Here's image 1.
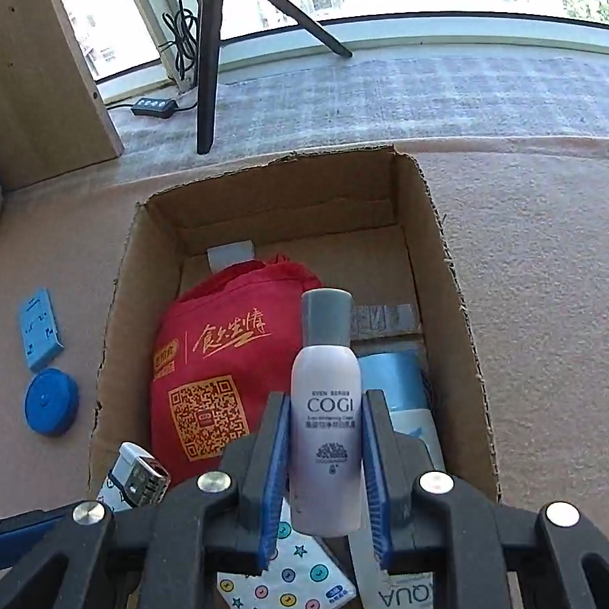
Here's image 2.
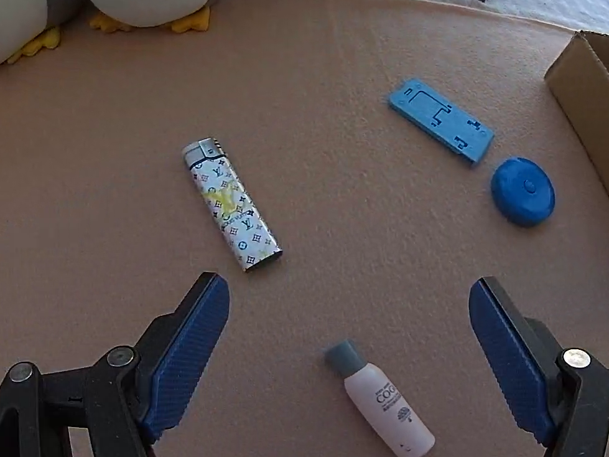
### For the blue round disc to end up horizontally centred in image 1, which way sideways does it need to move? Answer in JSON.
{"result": "right"}

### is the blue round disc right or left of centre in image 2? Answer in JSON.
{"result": "right"}

